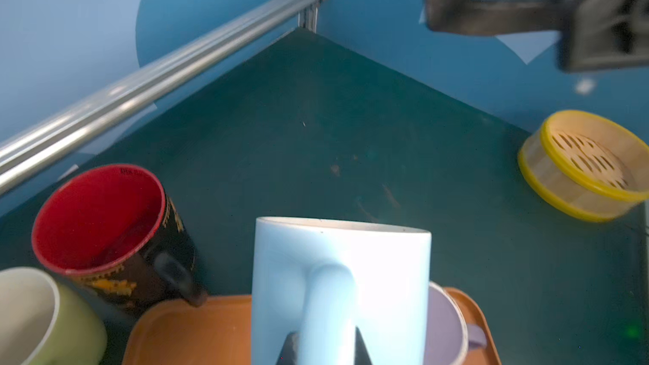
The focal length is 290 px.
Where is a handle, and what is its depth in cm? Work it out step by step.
Location: (325, 363)
Endpoints: (299, 334), (354, 337)
Apparent size = √((354 - 299)² + (337 - 334)²) = 55 px
Real size ≈ 1.3 cm
Depth = focal length · real size / apparent size = 290 · 1.3 / 55 = 6.9 cm
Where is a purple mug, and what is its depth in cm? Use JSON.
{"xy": [453, 337], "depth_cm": 23.8}
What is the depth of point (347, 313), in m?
0.07
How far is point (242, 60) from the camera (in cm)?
58.5
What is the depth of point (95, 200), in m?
0.28
